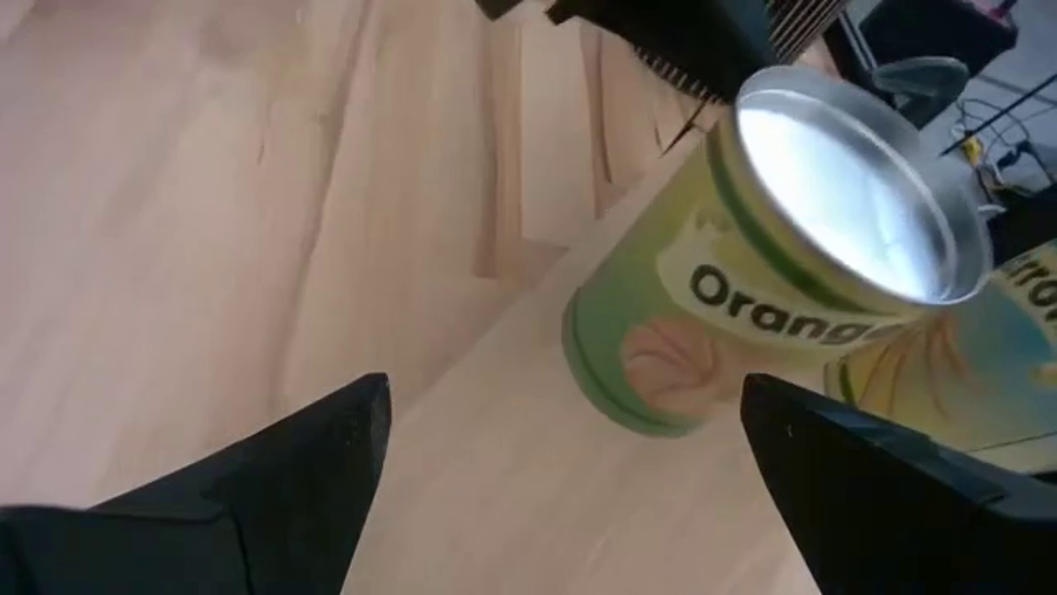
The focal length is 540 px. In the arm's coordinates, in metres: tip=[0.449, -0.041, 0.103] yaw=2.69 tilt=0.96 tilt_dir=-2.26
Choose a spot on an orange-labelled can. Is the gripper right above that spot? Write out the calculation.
Orange-labelled can: pixel (777, 263)
Going straight down, the gripper lands at: (493, 469)
Gap right in the picture ≈ 0.039 m
Gap up in the picture ≈ 0.025 m
Picture right, in the arm's axes = (cos(yaw), sin(yaw)) = (cos(2.69), sin(2.69)) = (-0.900, 0.436)
Picture up, in the arm's axes = (-sin(yaw), cos(yaw)) = (-0.436, -0.900)
Move = gap right · picture right + gap up · picture up = 0.039 · (-0.900, 0.436) + 0.025 · (-0.436, -0.900) = (-0.046, -0.005) m
New position = tip + move = (0.449, -0.041) + (-0.046, -0.005) = (0.403, -0.046) m
Length of the move = √((-0.046)² + (-0.005)²) = 0.046 m
Lined up (within 0.02 m)? 0.046 ≥ 0.02, so no
